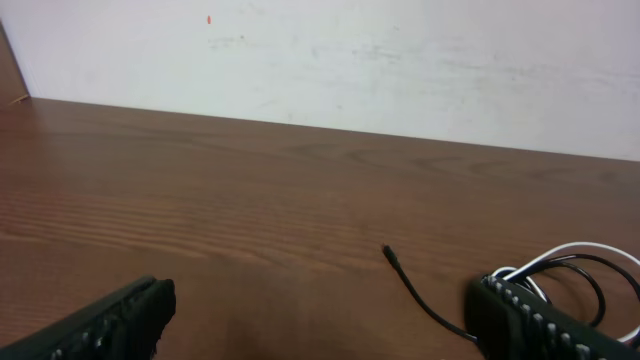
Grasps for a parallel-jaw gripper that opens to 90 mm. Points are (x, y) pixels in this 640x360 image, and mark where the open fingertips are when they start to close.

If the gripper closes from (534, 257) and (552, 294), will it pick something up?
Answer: Yes

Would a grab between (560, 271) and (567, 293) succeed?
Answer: Yes

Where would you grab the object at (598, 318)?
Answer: [[528, 260], [541, 305]]

